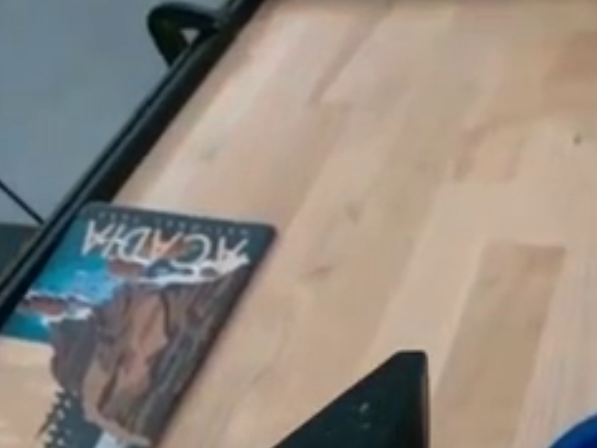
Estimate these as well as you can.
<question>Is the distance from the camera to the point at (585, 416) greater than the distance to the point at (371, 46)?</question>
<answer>Nope.</answer>
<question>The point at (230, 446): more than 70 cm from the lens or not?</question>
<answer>Nope.</answer>
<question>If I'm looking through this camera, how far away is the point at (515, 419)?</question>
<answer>About 39.3 cm from the camera.</answer>
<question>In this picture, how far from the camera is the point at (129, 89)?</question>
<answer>I'd estimate 262.5 cm.</answer>
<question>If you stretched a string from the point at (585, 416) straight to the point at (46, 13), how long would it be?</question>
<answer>Looks like 312.7 cm.</answer>
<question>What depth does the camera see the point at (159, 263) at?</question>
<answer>Depth: 57.0 cm.</answer>
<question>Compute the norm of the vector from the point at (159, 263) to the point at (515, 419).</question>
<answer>Just about 27.2 cm.</answer>
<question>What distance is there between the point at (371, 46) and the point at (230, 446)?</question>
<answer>About 36.4 cm, straight-line.</answer>
